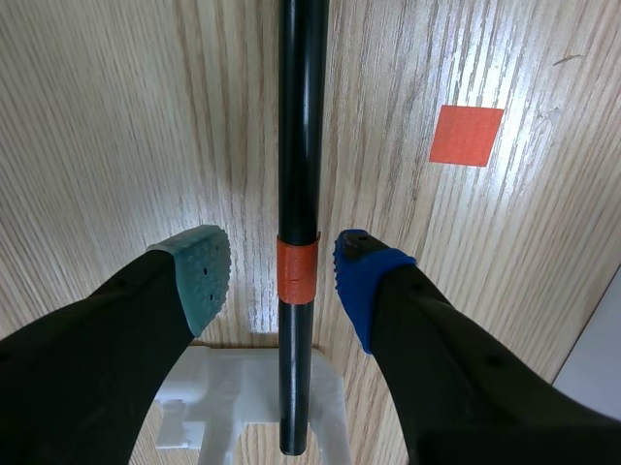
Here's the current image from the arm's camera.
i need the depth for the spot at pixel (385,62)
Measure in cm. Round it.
11 cm, roughly.

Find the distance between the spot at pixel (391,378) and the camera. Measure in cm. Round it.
Roughly 8 cm from the viewpoint.

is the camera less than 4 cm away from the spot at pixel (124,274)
No

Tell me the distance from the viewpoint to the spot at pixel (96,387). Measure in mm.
I'd say 60 mm.

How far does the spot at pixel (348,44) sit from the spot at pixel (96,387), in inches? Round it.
approx 4 in

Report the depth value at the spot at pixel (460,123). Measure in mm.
Looks like 119 mm.

